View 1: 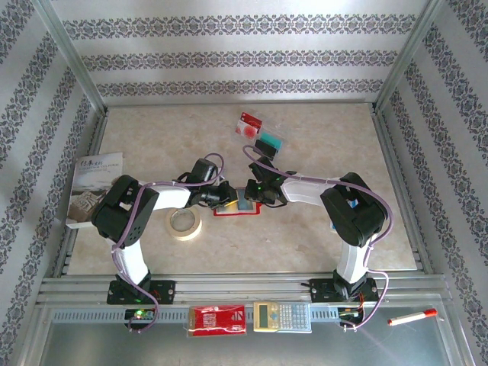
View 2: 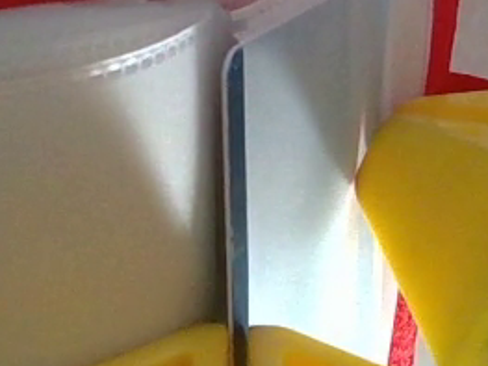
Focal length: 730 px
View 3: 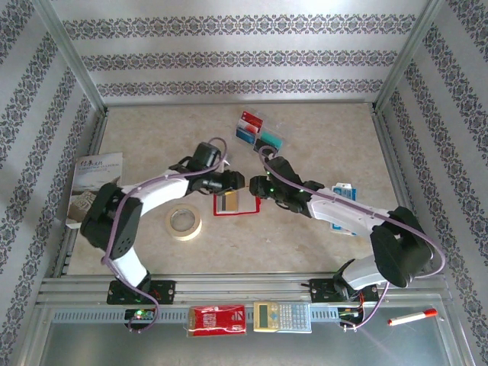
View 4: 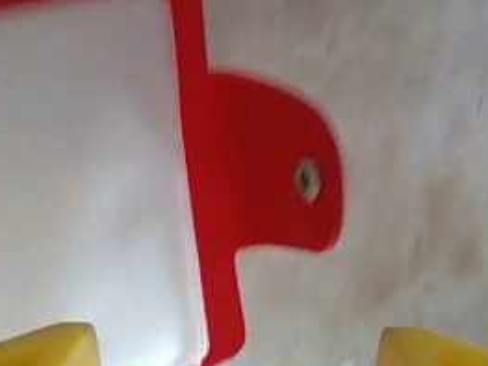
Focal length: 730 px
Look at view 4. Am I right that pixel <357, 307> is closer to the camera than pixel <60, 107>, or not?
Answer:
Nope.
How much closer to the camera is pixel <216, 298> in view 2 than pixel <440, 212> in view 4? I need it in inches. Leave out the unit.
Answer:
8.1
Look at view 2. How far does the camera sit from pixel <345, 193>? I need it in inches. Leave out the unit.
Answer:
4.9
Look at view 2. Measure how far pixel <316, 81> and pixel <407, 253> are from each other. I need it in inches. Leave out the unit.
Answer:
1.2
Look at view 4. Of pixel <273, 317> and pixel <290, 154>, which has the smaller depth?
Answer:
pixel <290, 154>
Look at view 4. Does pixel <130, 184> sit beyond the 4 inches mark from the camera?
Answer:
Yep.
